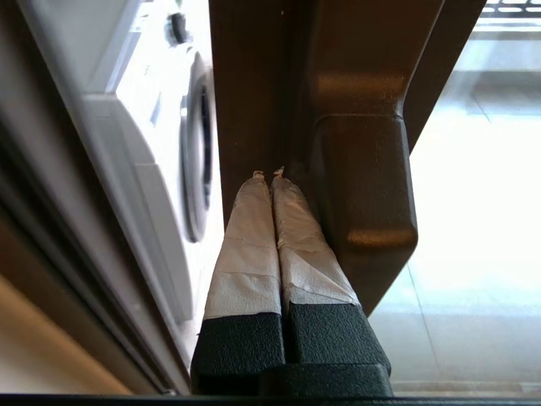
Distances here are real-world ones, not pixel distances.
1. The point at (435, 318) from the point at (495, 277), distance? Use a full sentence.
The vector from the point at (435, 318) to the point at (495, 277) has a length of 1 foot.
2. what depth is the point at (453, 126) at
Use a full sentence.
Relative to the camera, the point at (453, 126) sits at a depth of 6 feet.
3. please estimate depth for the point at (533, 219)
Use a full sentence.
From the look of it, the point at (533, 219) is 5 feet from the camera.
